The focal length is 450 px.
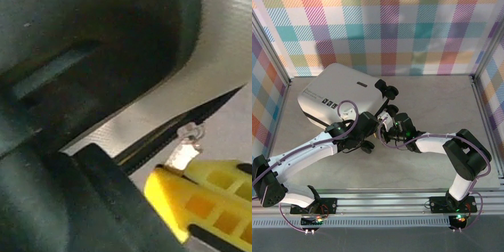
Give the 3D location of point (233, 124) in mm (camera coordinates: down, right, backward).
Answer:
(-1, 81, -340)

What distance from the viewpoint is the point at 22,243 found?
70 millimetres

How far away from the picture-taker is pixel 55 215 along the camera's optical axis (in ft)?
0.241

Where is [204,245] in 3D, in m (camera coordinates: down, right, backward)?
(0.042, 0.028, -0.164)

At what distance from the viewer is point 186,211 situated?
0.578 ft

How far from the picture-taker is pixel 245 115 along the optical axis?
34.6 cm

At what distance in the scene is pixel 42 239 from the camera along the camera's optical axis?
0.233 feet

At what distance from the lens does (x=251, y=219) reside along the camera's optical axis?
0.173 metres

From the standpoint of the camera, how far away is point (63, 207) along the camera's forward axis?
76mm

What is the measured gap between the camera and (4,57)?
0.060m

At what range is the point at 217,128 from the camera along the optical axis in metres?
0.334

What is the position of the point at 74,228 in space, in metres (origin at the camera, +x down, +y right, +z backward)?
(0.017, -0.009, -0.075)
